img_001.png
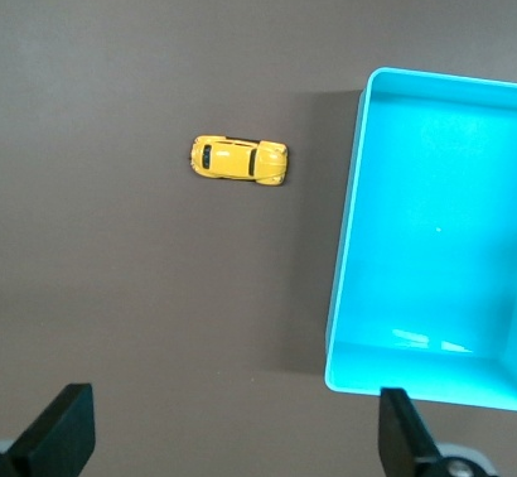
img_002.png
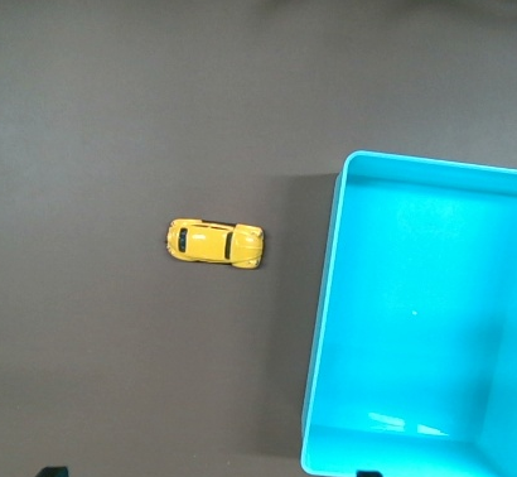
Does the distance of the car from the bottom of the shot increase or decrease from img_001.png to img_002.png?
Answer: decrease
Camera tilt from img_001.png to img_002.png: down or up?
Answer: up
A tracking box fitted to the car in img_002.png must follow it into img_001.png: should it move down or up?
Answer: up
